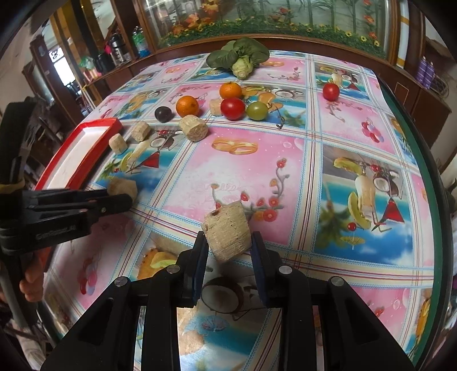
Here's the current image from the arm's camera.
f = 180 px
I'm about to grab the tomato at 232,107. How wide is it? A rough figure will do. Spell it out.

Three centimetres.

Camera distance of the tomato at 232,107? A rough figure will do. Spell it out.

Twenty centimetres.

